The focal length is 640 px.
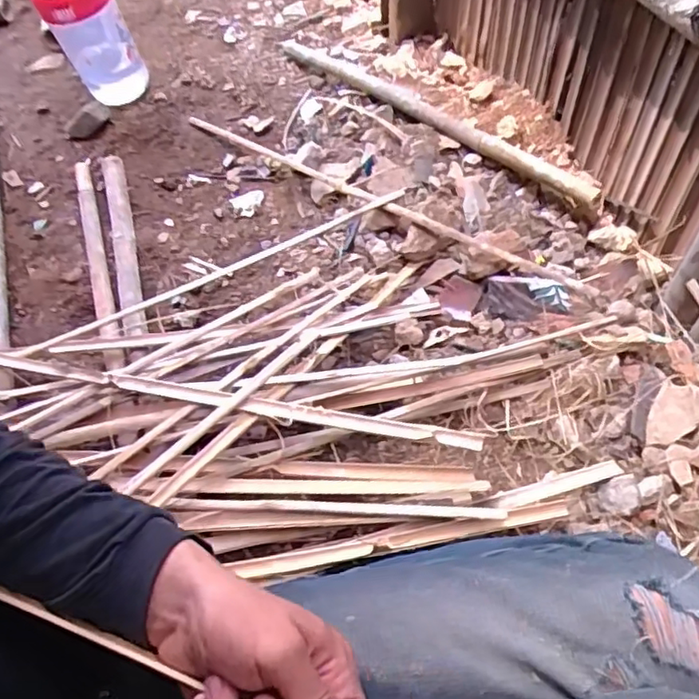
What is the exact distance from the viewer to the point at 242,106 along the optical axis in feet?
4.896

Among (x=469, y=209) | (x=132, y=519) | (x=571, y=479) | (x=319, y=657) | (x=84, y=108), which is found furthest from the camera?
(x=84, y=108)

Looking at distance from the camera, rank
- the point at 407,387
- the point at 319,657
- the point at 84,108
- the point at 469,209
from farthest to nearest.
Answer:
the point at 84,108, the point at 469,209, the point at 407,387, the point at 319,657

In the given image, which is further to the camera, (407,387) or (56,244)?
(56,244)

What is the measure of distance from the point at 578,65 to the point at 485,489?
2.564 feet

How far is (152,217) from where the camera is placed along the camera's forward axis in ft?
4.352

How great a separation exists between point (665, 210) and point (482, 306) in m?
0.334

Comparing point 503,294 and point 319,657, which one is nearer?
point 319,657

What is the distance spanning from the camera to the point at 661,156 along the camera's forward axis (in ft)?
3.257

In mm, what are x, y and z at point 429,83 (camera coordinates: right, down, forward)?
(176, -584, 1384)

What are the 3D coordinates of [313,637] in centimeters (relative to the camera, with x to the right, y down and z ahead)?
(-1.9, 15.2, 33.9)

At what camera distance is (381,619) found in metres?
0.419

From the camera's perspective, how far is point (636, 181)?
1.069 metres

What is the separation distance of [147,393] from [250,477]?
0.217 metres

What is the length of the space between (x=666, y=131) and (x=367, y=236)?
52.1cm

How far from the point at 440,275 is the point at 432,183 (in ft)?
0.657

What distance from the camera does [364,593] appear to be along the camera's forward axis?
44.6 cm

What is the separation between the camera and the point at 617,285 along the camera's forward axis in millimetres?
1016

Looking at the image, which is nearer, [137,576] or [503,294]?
[137,576]

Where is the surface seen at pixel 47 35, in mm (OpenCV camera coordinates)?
(-778, -810, 1657)

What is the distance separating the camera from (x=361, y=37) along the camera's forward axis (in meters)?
1.608

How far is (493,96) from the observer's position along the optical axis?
49.77 inches

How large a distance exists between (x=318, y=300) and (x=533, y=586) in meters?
0.731
